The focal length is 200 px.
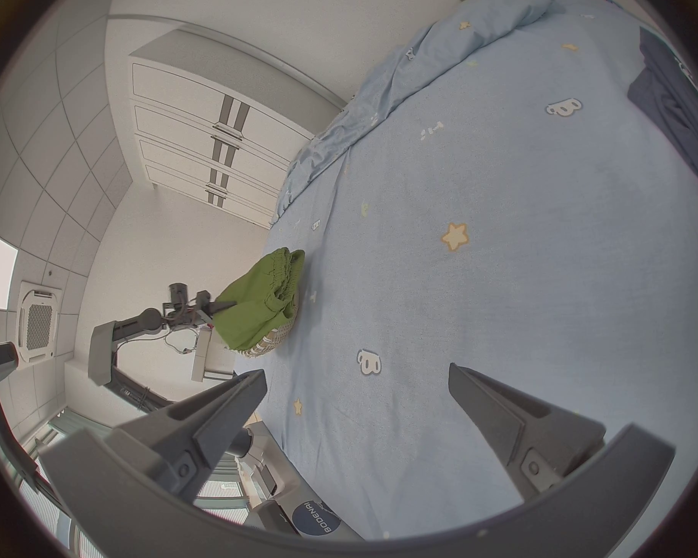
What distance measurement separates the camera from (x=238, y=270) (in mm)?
2593

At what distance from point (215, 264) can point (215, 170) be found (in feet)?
4.540

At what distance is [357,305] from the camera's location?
322 millimetres

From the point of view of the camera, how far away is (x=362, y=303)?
31.4cm

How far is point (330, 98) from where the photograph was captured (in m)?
1.228

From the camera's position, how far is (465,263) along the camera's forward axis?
197mm

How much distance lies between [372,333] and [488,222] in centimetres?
20.7

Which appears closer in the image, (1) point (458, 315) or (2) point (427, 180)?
(1) point (458, 315)

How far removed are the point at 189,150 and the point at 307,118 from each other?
3.598 feet

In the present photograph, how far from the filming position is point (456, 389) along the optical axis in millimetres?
81

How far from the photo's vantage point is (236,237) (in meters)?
2.458

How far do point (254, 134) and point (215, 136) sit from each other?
347 mm

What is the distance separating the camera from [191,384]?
7.820 feet

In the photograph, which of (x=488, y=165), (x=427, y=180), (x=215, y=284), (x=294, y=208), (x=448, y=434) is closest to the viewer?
(x=448, y=434)

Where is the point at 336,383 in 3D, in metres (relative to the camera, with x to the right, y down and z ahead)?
(-0.020, 0.170, 0.302)

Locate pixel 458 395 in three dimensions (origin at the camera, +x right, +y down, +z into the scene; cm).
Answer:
(5.2, 5.6, 7.9)

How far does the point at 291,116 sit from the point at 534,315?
148.8 centimetres

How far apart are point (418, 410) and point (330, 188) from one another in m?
0.615

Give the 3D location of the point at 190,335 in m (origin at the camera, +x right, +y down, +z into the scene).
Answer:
(-2.565, 0.924, 2.636)

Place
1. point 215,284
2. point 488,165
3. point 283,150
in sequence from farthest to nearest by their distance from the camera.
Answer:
1. point 215,284
2. point 283,150
3. point 488,165

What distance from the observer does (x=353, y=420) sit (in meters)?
0.249

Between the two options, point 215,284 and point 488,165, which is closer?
point 488,165

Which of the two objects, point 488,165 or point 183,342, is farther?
point 183,342
